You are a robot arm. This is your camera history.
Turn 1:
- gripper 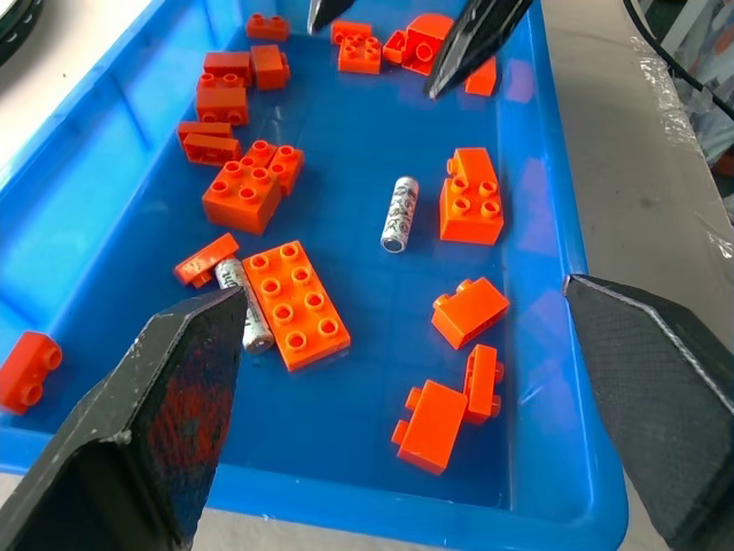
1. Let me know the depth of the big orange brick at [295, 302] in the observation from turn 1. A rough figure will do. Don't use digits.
Eight inches
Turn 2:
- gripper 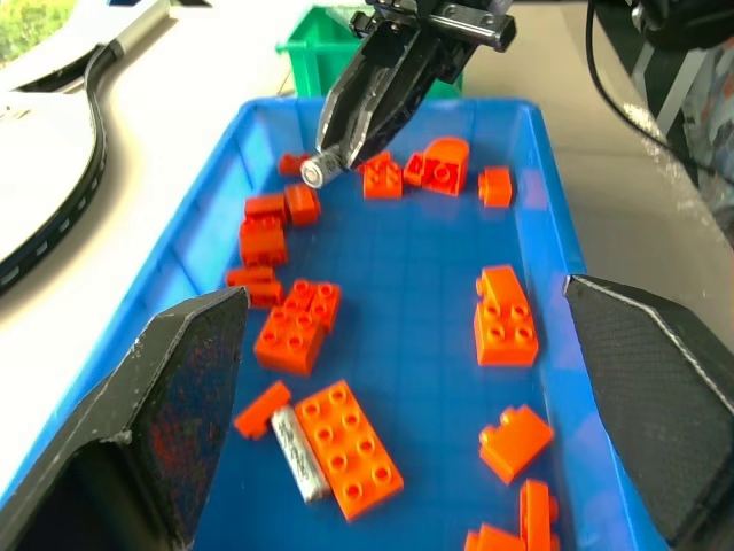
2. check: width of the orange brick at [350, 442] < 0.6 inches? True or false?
False
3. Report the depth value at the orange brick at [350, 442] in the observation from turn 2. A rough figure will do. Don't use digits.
Nine inches
